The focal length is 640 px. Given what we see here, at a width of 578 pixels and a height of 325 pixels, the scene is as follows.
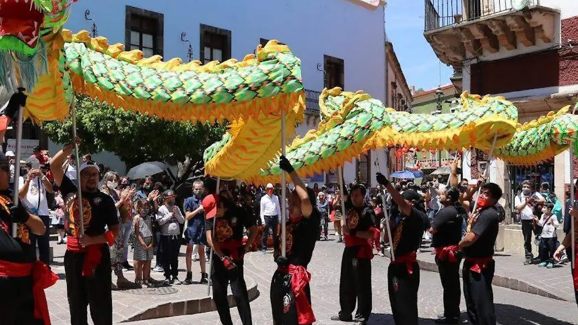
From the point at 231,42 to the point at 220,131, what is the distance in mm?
7230

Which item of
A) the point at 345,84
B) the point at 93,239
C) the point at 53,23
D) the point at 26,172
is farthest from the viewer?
the point at 345,84

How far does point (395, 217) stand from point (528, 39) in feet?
25.9

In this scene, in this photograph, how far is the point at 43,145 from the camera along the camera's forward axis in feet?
64.9

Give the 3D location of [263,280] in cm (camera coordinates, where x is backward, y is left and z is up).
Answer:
(-1096, 44, -202)

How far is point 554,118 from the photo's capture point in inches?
293

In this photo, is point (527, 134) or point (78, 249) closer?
point (78, 249)

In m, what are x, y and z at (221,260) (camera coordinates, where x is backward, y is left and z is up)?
(-6.42, 0.69, -1.00)

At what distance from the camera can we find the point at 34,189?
8903mm

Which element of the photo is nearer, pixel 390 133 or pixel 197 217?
pixel 390 133

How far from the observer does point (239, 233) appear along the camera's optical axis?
21.2 ft

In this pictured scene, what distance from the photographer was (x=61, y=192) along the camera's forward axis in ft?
18.4

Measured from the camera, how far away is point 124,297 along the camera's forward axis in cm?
827

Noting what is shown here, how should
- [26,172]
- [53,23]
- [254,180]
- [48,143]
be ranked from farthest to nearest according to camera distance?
[48,143] → [26,172] → [254,180] → [53,23]

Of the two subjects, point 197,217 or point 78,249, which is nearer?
point 78,249

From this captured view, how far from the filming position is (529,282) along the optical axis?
406 inches

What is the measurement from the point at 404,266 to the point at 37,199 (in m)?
5.42

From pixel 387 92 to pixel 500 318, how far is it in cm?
3020

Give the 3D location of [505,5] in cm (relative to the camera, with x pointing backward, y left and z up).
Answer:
(-1479, -487, 355)

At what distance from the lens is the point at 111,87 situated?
4.79 metres

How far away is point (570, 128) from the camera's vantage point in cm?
715

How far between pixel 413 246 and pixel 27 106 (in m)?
3.78

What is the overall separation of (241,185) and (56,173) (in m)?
4.15
